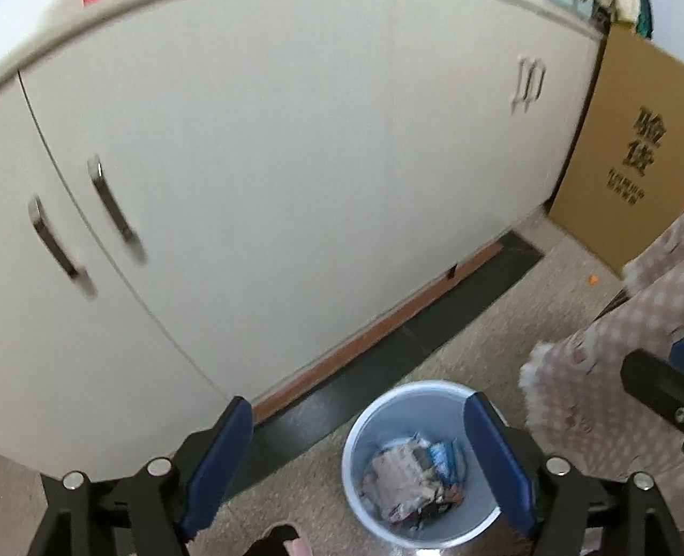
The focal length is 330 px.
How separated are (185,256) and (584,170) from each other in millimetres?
1191

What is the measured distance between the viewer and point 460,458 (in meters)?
0.509

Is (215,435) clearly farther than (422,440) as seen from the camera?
No

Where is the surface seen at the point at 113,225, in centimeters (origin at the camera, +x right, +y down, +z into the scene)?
(-22.1, -5.7, 26.0)

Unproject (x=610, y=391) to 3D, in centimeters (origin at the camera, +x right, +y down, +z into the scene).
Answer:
(30.6, 12.0, 26.5)

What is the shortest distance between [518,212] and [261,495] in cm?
105.7

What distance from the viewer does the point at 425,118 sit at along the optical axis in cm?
43.7

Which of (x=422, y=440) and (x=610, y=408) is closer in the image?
(x=610, y=408)

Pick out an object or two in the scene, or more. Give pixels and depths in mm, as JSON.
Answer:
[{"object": "bin", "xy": [467, 528], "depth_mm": 324}]

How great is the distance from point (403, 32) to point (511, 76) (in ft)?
0.999

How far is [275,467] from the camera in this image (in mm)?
603

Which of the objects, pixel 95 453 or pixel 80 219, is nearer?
pixel 80 219

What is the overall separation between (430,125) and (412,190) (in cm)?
12.0

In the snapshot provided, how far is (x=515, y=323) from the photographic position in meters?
0.805

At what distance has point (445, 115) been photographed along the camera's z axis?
457 mm

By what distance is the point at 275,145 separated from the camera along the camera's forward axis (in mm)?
331

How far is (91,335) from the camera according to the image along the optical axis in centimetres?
30.3

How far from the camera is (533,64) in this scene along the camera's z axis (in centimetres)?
48.5
